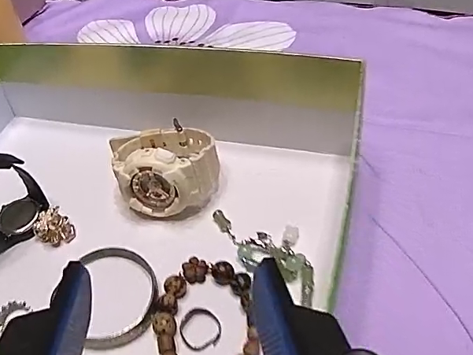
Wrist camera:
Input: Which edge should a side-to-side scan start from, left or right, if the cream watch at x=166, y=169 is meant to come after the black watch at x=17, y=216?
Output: Left.
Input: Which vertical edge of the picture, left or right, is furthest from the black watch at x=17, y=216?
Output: Right.
